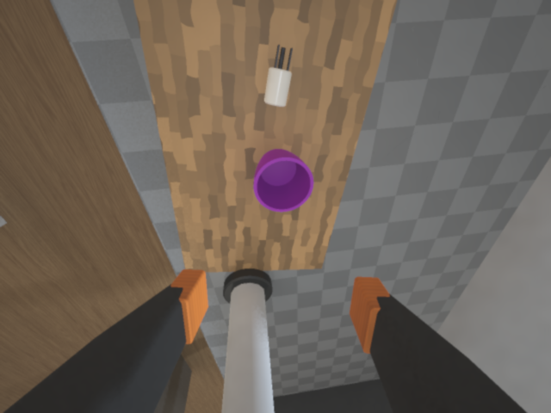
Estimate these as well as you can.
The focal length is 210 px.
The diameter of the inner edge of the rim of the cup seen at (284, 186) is 0.061 meters.
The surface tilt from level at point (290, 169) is 1°.
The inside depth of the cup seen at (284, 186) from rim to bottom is 0.050 meters.
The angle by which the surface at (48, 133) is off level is 0°.
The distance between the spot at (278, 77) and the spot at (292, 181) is 0.123 meters.
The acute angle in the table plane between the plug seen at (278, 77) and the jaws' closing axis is 80°.
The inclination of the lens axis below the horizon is 57°.
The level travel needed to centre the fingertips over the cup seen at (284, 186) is 0.037 meters.
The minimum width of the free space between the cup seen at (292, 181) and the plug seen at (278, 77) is 0.046 meters.
